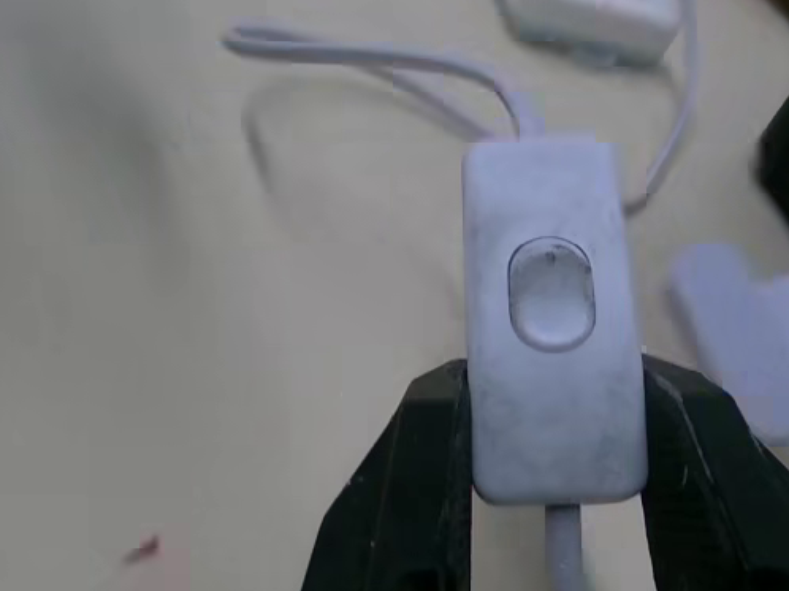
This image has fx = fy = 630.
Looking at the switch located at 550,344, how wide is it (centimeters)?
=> 1.2 cm
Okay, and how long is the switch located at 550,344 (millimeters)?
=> 16 mm
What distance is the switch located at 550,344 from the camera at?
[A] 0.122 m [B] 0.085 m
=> B
